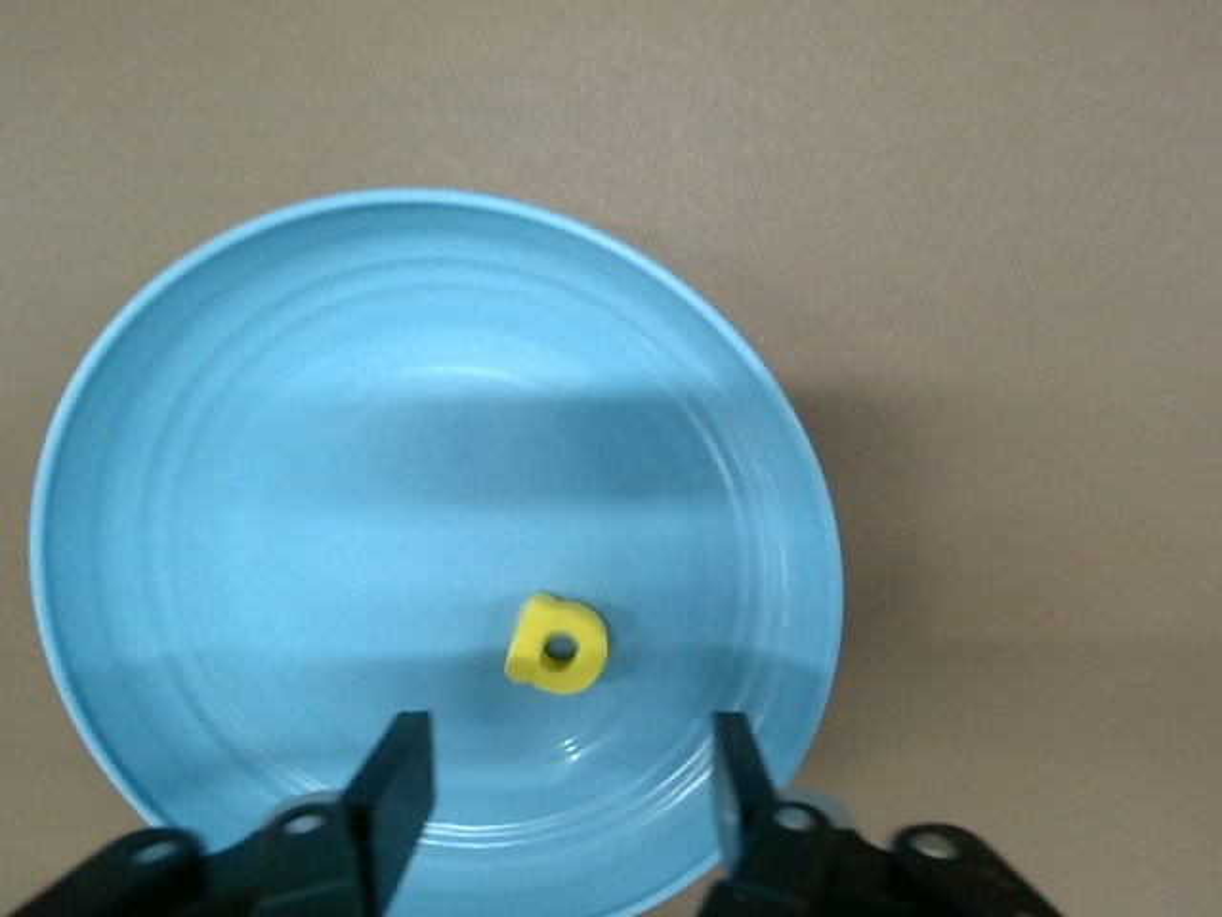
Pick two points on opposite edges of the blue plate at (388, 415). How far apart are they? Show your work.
Real size: about 19.2 cm
Opposite edges: (58, 412), (827, 690)
Apparent size = sqrt((827 - 58)^2 + (690 - 412)^2) = 818 px
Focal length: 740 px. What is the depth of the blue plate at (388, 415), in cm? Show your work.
Distance from the camera = focal length * real size / apparent size = 740 * 19.2 / 818 = 17.4 cm
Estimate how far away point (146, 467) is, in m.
0.184
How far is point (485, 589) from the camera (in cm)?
19.9
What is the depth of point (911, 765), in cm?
21.4
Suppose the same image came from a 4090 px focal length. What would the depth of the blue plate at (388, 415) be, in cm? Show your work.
Distance from the camera = focal length * real size / apparent size = 4090 * 19.2 / 818 = 96.0 cm
